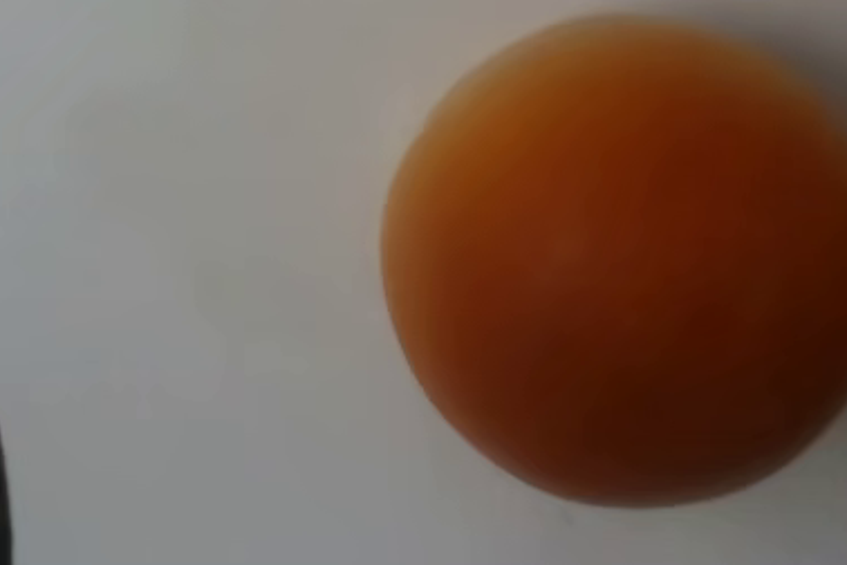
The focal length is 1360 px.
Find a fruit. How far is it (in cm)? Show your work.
Location: (635, 229)
Opposite edges: (431, 116), (837, 407)
Span in the image = √((837 - 431)² + (407 - 116)²) = 500 px
Actual span ≈ 6.4 cm
Distance from the camera = focal length × actual span / span in the image = 1360 × 6.4 / 500 = 17.4 cm
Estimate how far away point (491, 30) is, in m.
0.192
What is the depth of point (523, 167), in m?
0.171
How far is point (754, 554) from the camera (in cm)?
20.7
